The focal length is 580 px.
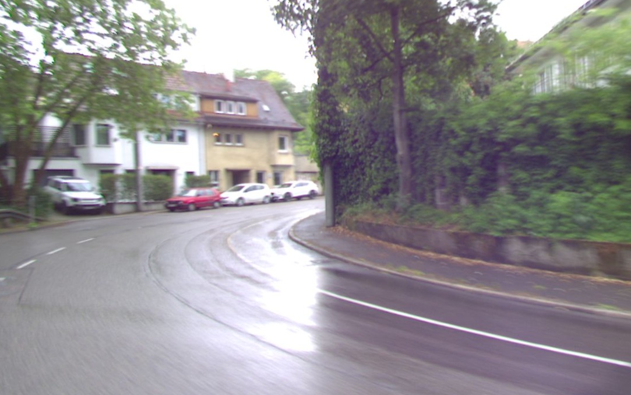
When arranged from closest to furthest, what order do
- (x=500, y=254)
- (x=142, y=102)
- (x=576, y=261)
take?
(x=576, y=261)
(x=500, y=254)
(x=142, y=102)

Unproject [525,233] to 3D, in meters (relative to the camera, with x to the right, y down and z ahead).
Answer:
(3.90, 0.66, 10.39)

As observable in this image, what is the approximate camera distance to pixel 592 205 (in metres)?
9.83

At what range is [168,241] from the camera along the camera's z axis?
21.0 metres

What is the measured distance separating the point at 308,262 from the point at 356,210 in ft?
17.0

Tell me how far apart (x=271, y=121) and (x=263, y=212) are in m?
9.92

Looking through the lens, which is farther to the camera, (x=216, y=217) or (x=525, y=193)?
(x=216, y=217)

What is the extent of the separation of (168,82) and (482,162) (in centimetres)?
2588

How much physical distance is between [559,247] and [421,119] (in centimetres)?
583

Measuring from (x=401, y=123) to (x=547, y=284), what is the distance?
6.53 meters

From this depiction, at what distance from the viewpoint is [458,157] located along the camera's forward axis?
491 inches

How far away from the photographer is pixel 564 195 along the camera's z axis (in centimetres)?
1031

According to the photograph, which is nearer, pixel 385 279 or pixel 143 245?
pixel 385 279

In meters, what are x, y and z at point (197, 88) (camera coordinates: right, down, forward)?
(-9.29, -8.61, 48.65)

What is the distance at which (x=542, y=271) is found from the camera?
9733 millimetres

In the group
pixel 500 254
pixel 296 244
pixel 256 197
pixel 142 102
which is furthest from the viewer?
pixel 256 197

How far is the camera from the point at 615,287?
8.45 m

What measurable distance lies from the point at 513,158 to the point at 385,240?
4.42 meters

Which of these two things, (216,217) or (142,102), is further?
(216,217)

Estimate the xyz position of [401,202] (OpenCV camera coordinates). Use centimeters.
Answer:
(215, 13, 1432)

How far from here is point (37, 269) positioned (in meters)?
13.9

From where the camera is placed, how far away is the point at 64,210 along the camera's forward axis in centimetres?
3521

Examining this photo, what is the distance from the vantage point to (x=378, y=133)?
1574 cm
